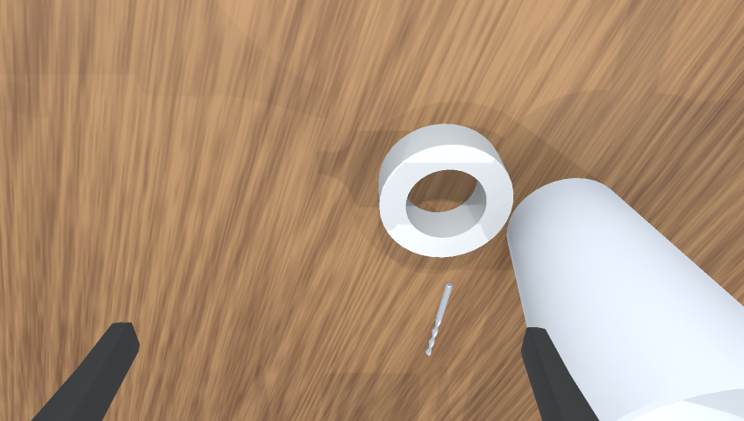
The horizontal offset in the image from the tool tip to the roll of tape at pixel (458, 221) is 0.046 m right.
To center on the spot at (118, 193), the arm must translate left.
The along-axis distance from the fingertips to the cup at pixel (626, 308) works out to 0.019 m.
Relative to the end effector, the drill bit at pixel (439, 316) falls on the right.
From the lens, the roll of tape at pixel (458, 221) is about 0.205 m away.
The lateral shift required before the jaws line up with the spot at (103, 324) is 0.131 m left.
